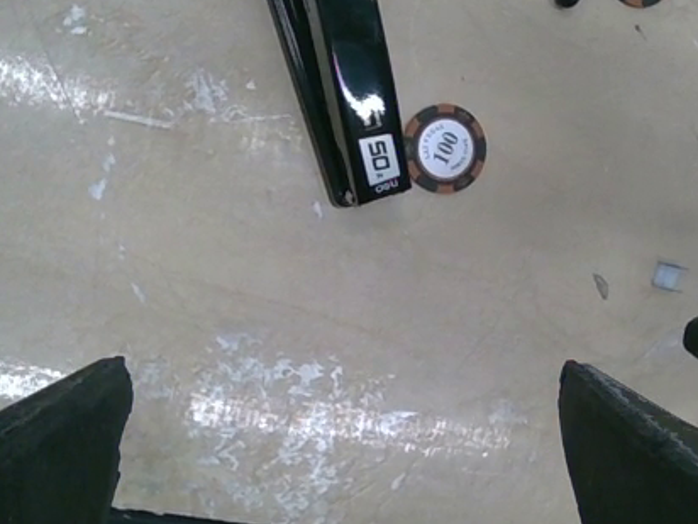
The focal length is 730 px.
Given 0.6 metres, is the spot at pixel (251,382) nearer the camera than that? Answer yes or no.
Yes

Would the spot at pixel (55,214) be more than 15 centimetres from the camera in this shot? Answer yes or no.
Yes

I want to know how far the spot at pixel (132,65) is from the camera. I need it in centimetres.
29.2

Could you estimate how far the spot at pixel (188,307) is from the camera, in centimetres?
30.8

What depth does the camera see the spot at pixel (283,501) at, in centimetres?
32.9

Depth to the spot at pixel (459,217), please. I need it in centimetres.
33.2

